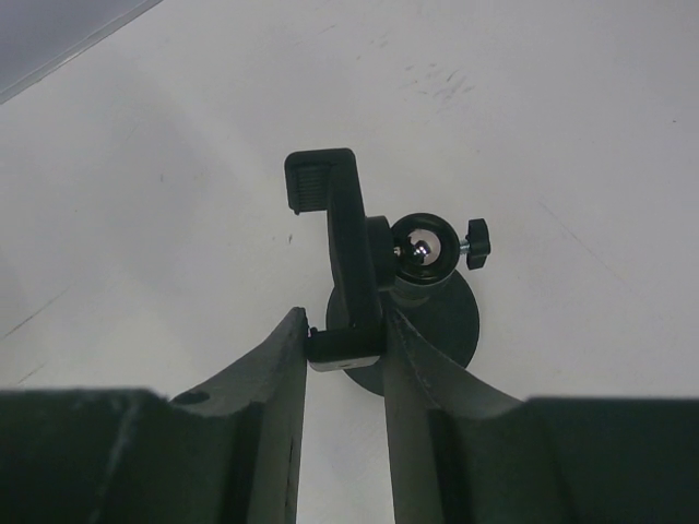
- Tell me the distance from the camera to pixel [319, 235]. No need to be exact.
- 34 centimetres
- camera to pixel [651, 191] distance pls
No need to be exact.
- 34 centimetres
- Which of these two is further from the camera: pixel [334, 433], pixel [536, 109]?
- Pixel [536, 109]
- Distance from pixel [230, 200] to pixel [536, 109]? No need to be exact.
- 27 centimetres
- Please give distance of pixel [62, 383] from pixel [334, 433]. No need to be exact.
- 21 centimetres
- Checking: how far is pixel [230, 200] from my camera right now? No need to be exact.
- 36 centimetres
